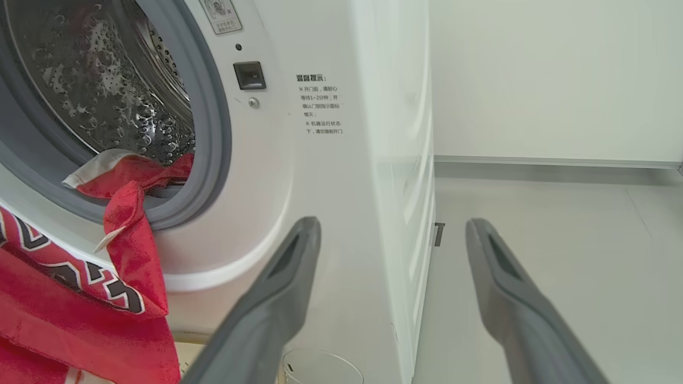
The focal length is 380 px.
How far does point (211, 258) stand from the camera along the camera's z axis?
17.37 inches

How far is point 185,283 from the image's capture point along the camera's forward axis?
1.512 ft

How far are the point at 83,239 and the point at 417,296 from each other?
462 mm

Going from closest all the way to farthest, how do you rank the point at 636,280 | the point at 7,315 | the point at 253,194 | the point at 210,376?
the point at 210,376
the point at 7,315
the point at 253,194
the point at 636,280

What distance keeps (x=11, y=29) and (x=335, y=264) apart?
0.467 m

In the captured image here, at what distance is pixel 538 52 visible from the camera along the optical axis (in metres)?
0.782

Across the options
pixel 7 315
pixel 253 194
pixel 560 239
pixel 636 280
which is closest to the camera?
pixel 7 315

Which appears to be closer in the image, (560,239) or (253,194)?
(253,194)

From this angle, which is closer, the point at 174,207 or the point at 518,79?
the point at 174,207

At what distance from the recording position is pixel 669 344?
51.2cm

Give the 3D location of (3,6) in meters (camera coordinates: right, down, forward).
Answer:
(-0.376, -0.206, 0.443)

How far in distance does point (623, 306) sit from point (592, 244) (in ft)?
0.556

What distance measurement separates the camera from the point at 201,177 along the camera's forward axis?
0.378 meters

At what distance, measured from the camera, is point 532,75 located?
0.808 meters

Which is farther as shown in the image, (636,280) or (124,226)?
(636,280)

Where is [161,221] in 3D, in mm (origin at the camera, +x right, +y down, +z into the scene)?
(-199, 33, 427)

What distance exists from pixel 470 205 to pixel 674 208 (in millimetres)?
465

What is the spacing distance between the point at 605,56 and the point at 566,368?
914 mm

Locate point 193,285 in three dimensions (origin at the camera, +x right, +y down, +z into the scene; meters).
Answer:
(-0.177, 0.111, 0.452)

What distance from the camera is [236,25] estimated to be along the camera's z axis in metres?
0.293

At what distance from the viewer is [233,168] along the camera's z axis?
14.49 inches

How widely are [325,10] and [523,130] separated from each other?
0.764 m

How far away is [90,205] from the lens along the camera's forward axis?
0.457 m
